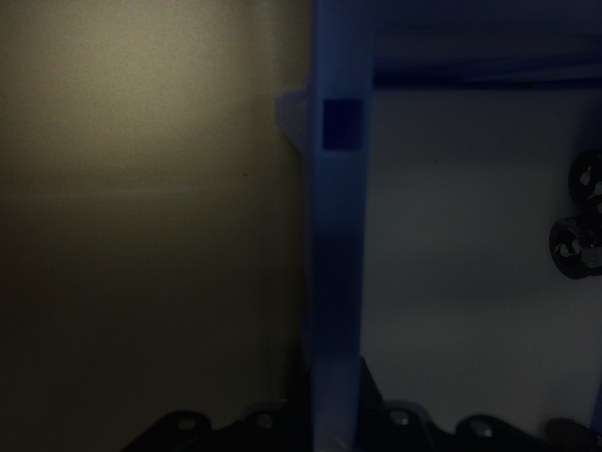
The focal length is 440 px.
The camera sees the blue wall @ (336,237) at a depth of 11.0 cm.
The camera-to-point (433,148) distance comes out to 22.0 cm.
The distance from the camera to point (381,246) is 23.1 cm.
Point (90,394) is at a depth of 21.5 cm.
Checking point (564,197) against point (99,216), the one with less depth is point (99,216).
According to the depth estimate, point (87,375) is 21.2 cm from the camera.
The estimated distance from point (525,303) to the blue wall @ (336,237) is 19.2 cm.
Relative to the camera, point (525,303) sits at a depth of 25.3 cm.
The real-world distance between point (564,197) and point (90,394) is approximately 27.0 cm.
